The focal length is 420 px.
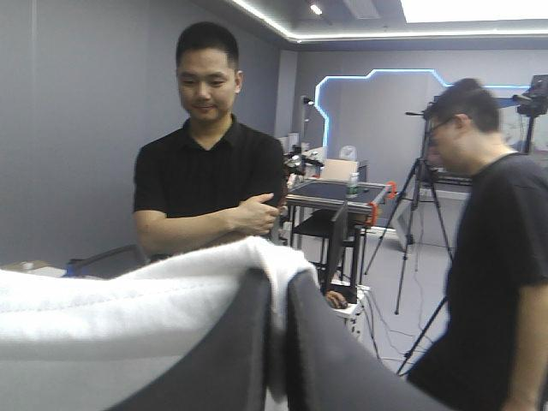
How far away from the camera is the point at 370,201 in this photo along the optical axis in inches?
120.12

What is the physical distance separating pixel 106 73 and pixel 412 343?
288.0 cm

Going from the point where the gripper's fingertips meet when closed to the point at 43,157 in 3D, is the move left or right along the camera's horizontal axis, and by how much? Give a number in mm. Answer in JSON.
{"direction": "left", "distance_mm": 1416}

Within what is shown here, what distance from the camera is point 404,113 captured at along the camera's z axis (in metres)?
5.328

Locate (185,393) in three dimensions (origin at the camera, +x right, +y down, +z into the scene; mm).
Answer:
(-13, 31, 63)

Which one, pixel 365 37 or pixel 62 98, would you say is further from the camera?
pixel 365 37

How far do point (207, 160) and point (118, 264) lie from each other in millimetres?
1154

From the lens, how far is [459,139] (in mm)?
1217

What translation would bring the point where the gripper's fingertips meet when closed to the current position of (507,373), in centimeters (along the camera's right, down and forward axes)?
(56.7, 42.5, 91.4)

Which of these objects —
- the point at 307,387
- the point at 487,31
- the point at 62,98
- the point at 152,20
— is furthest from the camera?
the point at 487,31

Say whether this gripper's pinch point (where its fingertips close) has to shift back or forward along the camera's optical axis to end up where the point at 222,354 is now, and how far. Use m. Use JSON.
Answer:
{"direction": "back", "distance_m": 0.047}

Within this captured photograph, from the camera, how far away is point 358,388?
65 mm

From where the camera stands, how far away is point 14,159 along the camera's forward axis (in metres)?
2.471

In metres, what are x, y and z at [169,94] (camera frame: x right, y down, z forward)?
(-0.881, -0.778, 3.629)

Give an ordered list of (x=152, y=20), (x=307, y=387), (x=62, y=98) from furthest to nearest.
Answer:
(x=152, y=20), (x=62, y=98), (x=307, y=387)

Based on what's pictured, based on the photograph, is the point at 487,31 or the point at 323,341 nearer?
the point at 323,341

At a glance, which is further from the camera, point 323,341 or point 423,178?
point 423,178

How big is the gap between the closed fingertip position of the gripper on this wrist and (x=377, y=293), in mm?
3898

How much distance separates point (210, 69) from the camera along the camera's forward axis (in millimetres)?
1109

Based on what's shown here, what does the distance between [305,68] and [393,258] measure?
280.9 centimetres

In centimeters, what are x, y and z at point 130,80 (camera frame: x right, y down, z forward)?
(-107.8, -79.3, 322.1)

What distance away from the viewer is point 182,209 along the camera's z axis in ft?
4.089

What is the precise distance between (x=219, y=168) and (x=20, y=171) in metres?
1.836

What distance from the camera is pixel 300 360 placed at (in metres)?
0.075

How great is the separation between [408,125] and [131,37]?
348.3cm

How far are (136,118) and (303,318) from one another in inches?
134.75

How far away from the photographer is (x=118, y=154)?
3.166 meters
